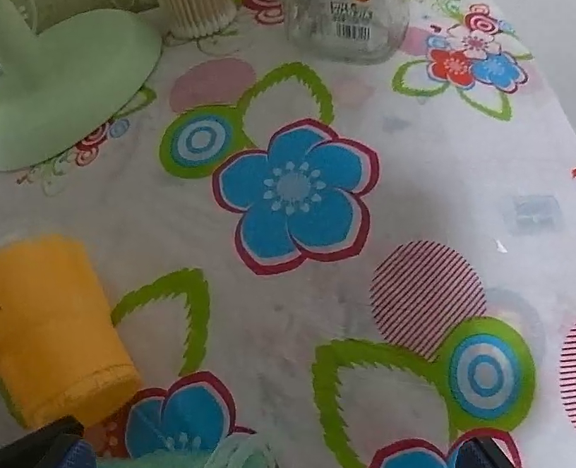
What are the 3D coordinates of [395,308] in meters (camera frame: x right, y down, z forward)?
(0.048, 0.032, 0.186)

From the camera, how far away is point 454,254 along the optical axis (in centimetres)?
19.7

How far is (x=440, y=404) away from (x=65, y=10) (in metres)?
0.434

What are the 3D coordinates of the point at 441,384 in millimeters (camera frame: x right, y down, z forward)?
(66, 61, 168)

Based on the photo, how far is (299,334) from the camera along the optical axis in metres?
0.186

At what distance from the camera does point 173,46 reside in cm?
30.9

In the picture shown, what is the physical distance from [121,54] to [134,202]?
131mm

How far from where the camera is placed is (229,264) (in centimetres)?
20.8

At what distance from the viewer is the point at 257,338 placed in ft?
0.616

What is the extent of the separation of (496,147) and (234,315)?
172mm

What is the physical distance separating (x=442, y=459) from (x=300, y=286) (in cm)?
9.9

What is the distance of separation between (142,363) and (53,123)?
187 mm

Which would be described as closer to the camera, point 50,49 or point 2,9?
point 2,9

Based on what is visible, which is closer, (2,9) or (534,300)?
(534,300)

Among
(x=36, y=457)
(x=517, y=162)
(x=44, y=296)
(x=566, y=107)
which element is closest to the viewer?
(x=36, y=457)

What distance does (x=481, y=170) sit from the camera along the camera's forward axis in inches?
8.61

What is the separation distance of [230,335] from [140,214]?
0.089 meters

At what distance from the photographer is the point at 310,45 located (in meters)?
0.270

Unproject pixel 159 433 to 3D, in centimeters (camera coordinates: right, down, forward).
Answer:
(-5.8, 8.7, 17.1)

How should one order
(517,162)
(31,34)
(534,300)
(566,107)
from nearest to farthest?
(534,300) < (517,162) < (31,34) < (566,107)

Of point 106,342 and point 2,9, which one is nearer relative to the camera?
point 106,342

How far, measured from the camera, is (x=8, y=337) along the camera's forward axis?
0.146m

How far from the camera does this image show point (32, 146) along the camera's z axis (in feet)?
0.877
